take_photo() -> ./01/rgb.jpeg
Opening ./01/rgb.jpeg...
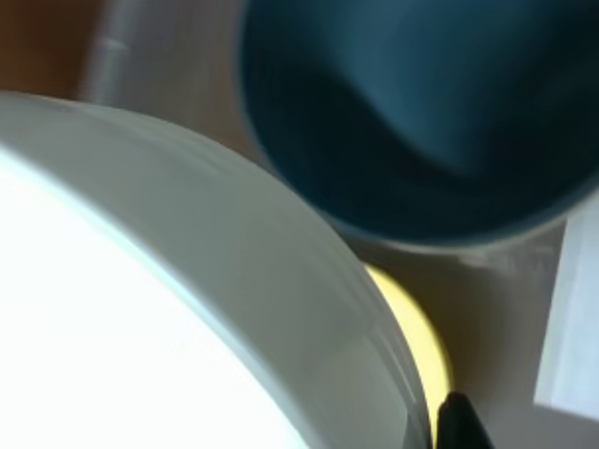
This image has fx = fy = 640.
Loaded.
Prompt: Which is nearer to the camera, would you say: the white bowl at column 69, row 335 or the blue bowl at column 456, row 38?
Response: the white bowl

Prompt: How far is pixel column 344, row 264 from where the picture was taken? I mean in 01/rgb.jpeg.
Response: 108 mm

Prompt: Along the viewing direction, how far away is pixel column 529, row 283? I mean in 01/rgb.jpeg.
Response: 282 mm

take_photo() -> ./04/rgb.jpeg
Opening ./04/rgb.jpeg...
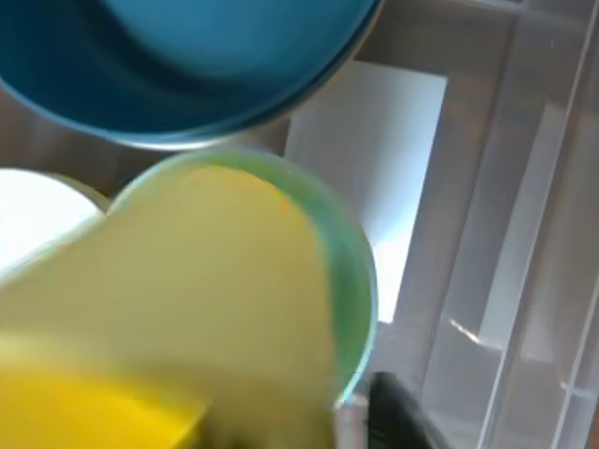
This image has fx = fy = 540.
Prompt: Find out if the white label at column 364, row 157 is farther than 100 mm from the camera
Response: yes

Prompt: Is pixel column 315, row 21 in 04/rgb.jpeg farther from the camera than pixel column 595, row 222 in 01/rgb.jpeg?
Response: no

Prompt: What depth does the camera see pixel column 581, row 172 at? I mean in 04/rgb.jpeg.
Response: 256 mm

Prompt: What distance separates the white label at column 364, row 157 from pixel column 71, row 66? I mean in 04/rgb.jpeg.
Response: 137 mm

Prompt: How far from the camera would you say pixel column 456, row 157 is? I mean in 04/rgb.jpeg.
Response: 262 mm

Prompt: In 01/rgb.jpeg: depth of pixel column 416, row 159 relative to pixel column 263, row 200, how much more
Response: 170 mm

